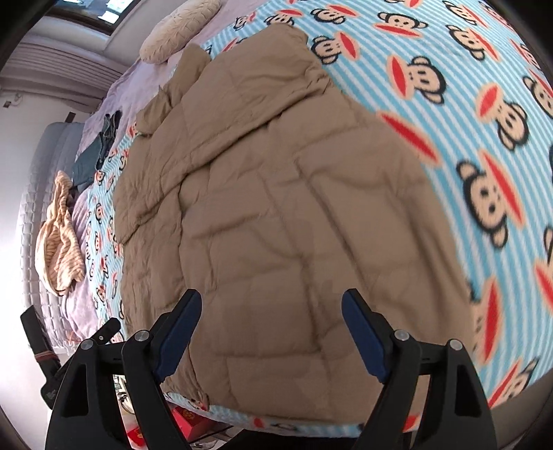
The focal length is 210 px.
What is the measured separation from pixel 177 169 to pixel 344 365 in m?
0.31

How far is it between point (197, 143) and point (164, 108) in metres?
0.18

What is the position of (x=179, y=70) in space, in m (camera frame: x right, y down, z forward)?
(-0.168, -0.306, 0.277)

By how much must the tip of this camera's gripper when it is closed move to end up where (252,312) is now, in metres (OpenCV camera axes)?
(-0.017, 0.032, 0.051)

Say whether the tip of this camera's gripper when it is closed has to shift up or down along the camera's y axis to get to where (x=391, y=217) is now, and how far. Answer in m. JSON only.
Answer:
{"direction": "up", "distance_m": 0.050}

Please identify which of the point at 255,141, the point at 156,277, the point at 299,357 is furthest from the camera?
the point at 156,277

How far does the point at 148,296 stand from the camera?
0.952ft

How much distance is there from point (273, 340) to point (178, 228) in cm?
19.3

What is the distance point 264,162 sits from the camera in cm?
20.6

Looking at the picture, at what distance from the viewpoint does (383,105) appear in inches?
6.57

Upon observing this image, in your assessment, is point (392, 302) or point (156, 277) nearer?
point (392, 302)

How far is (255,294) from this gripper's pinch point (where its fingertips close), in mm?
57

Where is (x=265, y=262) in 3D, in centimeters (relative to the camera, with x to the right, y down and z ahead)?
(-0.5, 2.3, 18.3)

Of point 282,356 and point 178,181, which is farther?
point 178,181

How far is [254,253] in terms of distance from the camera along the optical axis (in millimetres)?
191

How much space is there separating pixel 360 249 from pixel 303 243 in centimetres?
4.6

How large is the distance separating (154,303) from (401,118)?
1.292 ft

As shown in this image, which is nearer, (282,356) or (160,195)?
(282,356)

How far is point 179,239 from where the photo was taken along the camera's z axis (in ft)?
0.86

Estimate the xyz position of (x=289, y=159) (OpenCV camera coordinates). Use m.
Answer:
(0.018, -0.072, 0.192)

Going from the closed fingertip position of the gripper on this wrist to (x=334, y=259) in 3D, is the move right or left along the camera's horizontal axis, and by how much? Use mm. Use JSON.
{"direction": "right", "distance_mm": 47}

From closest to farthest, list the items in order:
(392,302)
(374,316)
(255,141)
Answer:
(374,316), (392,302), (255,141)

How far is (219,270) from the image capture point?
8.21 inches

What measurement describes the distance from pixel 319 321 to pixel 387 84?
252mm

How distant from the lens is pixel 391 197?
14.2cm

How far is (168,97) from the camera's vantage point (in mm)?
309

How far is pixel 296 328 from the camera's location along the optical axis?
0.520 feet
